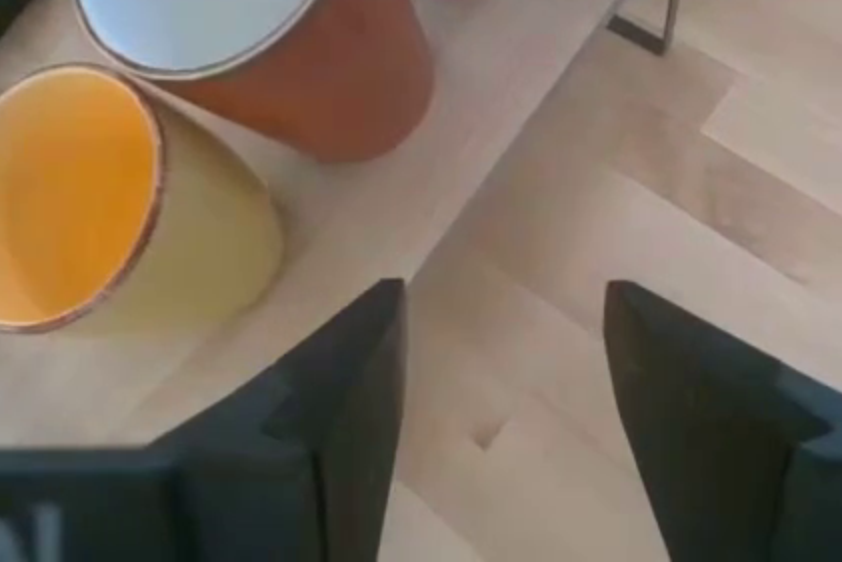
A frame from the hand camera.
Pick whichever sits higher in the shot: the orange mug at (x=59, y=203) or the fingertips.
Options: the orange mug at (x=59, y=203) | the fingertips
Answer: the orange mug at (x=59, y=203)
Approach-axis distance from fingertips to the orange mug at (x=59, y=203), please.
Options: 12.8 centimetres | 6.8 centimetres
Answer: 12.8 centimetres
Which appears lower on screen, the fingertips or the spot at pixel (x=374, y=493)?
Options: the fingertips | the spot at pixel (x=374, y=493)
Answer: the spot at pixel (x=374, y=493)
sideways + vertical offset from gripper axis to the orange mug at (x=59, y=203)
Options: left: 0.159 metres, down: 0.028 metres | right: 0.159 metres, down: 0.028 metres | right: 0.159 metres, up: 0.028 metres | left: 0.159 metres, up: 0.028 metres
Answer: left: 0.159 metres, down: 0.028 metres
